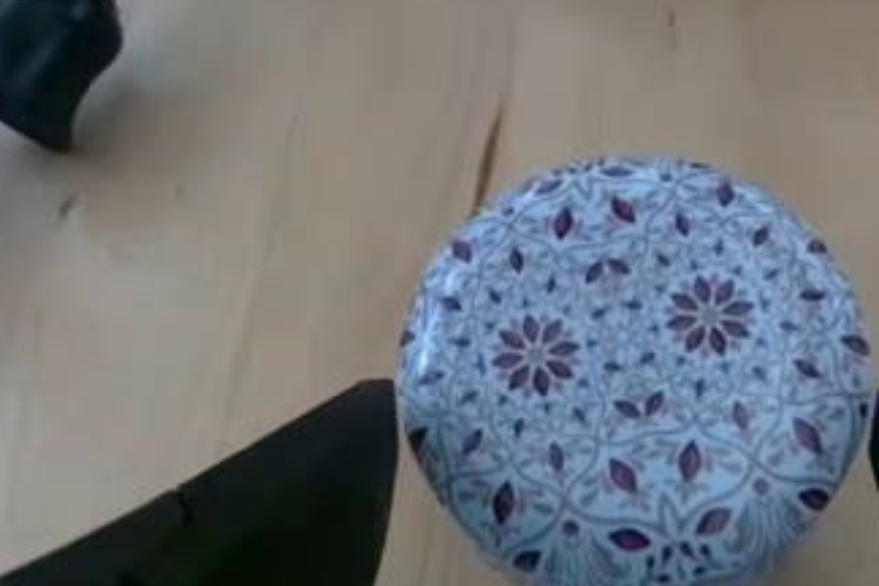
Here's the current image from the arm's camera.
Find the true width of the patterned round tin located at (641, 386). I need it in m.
0.054 meters.

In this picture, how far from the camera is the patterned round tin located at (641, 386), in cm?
9.8 centimeters.

